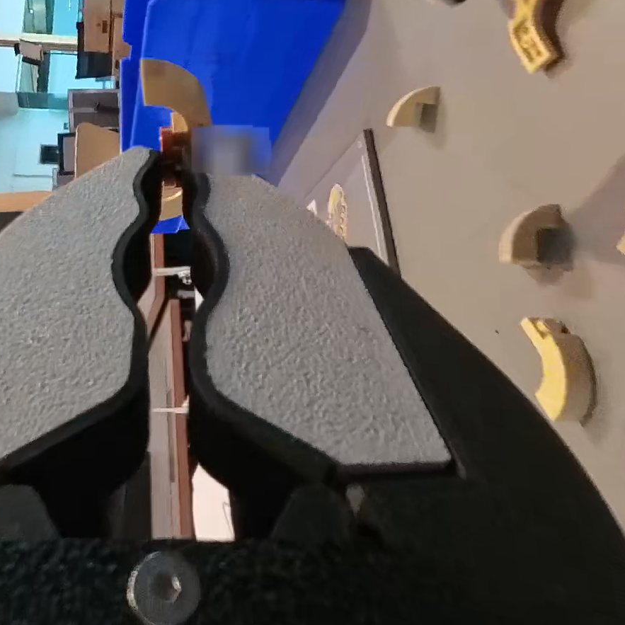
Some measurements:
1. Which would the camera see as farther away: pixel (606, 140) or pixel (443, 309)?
pixel (443, 309)
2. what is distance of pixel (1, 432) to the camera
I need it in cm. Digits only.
6.3
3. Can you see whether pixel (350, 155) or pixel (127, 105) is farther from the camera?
pixel (127, 105)
